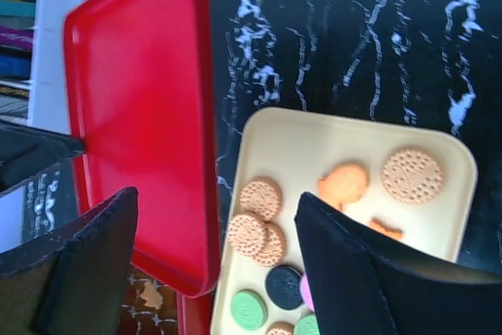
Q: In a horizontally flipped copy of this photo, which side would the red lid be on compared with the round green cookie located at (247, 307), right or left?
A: Right
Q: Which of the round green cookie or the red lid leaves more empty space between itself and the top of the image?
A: The round green cookie
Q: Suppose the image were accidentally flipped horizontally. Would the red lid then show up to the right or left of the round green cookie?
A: Right
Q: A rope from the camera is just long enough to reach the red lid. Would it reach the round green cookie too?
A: No
